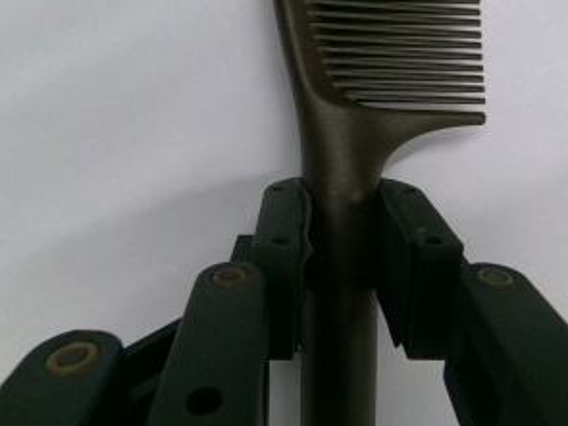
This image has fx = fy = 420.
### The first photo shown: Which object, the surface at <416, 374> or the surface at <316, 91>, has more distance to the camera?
surface at <416, 374>

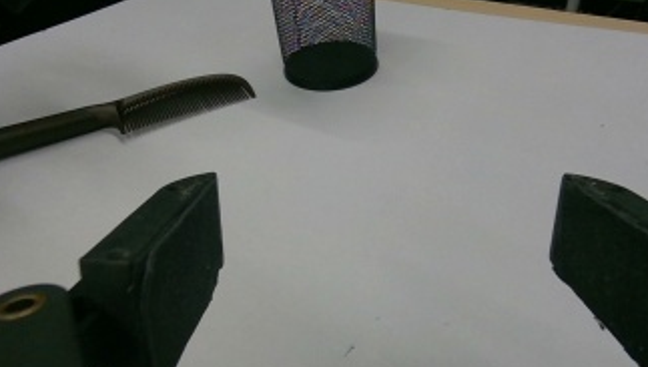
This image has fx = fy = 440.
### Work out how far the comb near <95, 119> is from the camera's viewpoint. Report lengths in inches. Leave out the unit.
13.3

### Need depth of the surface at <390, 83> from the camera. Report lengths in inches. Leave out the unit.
13.9

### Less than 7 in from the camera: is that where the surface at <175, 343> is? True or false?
true

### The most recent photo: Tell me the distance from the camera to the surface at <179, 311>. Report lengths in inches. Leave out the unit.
3.0

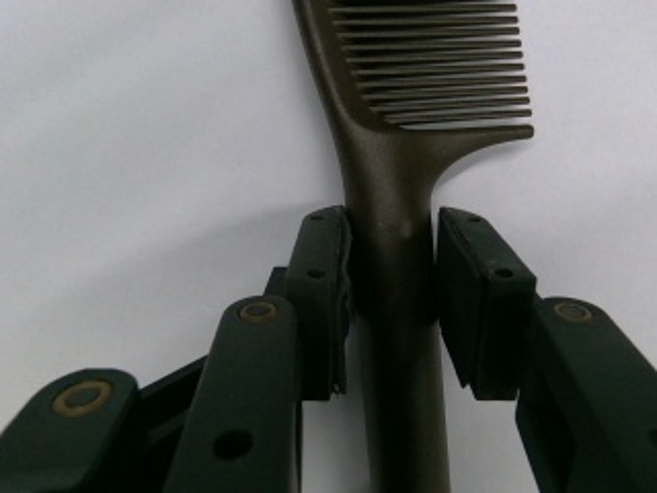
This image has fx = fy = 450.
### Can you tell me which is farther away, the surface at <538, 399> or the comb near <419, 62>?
comb near <419, 62>

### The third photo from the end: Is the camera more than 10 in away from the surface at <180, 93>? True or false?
false

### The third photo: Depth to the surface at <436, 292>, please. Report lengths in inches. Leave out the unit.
3.6

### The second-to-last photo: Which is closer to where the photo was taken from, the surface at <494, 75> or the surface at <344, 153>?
surface at <344, 153>

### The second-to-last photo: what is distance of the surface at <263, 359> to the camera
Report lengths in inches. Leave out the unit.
7.4

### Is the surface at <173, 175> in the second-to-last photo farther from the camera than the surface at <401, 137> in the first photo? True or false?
true

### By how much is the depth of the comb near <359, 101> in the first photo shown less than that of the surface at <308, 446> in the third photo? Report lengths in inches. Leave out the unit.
1.1

